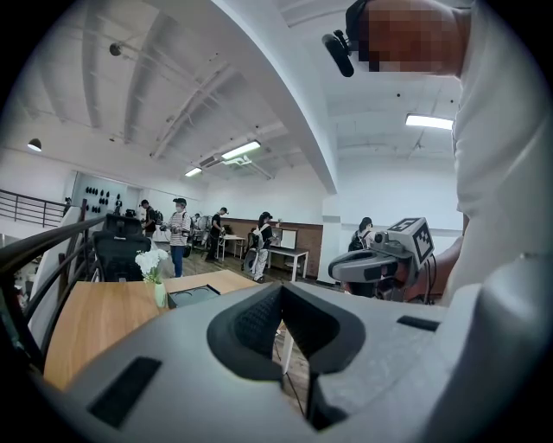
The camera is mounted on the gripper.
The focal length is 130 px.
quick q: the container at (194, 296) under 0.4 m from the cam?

No.

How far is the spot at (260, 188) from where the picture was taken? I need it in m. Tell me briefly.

4.23 m from the camera.

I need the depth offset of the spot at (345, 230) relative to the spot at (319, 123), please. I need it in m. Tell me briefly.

1.52 m farther.

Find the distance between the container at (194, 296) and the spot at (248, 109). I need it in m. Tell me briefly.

approx 3.05 m

